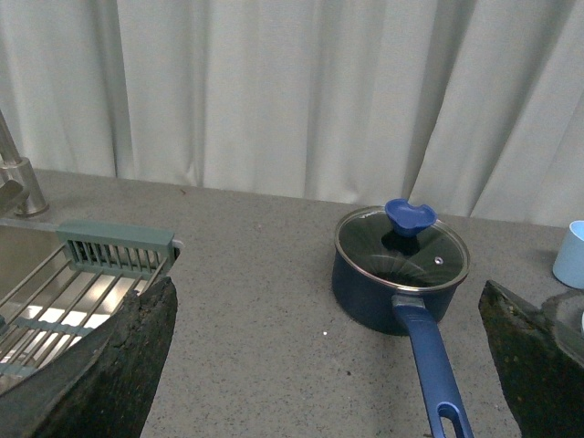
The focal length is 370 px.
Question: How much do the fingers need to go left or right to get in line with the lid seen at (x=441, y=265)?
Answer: 0.171 m to the right

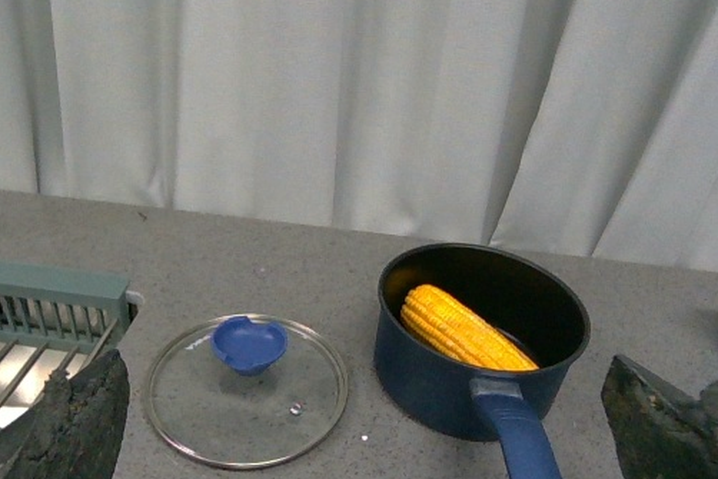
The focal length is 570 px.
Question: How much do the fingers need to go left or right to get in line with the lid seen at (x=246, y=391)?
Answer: 0.061 m to the left

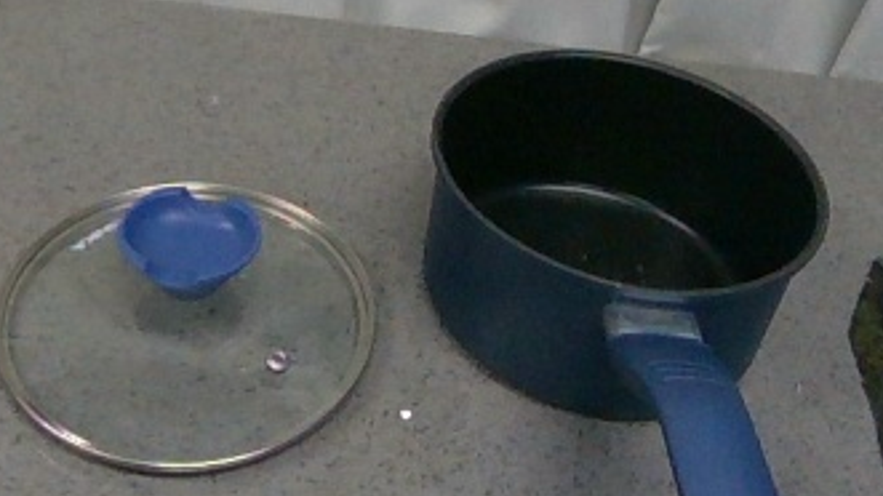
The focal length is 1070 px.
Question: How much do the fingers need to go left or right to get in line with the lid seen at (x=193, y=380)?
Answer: 0.056 m to the left

